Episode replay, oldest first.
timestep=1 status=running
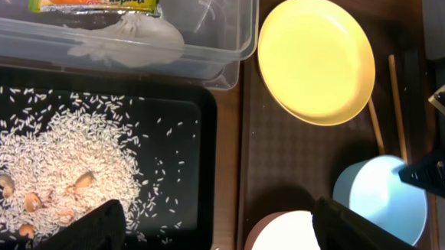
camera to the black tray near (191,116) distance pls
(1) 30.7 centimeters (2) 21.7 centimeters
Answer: (1) 30.7 centimeters
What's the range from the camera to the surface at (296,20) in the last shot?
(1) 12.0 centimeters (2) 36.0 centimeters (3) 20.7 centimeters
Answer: (2) 36.0 centimeters
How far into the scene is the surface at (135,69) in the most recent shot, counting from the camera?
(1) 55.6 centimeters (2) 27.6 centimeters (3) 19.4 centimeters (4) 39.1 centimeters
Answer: (2) 27.6 centimeters
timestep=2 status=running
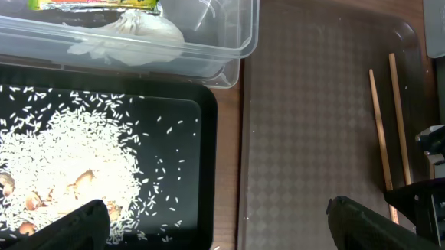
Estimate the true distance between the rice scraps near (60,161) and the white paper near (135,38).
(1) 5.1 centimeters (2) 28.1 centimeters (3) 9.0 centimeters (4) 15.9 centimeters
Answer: (4) 15.9 centimeters
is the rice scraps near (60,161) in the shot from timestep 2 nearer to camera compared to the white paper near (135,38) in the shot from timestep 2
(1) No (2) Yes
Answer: (1) No
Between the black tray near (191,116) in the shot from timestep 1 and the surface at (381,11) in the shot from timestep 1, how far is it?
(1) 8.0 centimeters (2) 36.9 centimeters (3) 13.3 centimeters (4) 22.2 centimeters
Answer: (2) 36.9 centimeters
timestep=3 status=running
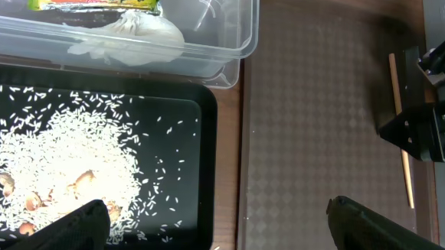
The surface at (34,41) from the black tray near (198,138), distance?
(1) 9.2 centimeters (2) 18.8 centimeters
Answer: (2) 18.8 centimeters
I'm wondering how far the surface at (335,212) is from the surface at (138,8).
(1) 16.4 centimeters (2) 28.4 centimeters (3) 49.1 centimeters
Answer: (2) 28.4 centimeters
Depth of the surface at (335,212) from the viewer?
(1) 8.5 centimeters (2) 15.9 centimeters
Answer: (1) 8.5 centimeters
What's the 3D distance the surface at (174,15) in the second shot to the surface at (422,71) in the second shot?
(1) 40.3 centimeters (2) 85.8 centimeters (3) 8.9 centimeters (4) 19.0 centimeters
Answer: (1) 40.3 centimeters
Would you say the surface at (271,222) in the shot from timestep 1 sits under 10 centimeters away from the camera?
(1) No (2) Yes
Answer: (1) No
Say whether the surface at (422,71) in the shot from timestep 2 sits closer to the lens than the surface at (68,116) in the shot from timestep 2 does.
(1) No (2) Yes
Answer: (1) No
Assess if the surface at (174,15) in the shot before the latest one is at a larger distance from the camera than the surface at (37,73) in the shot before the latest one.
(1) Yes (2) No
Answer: (1) Yes
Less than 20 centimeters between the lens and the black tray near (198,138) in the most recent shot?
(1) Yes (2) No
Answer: (2) No
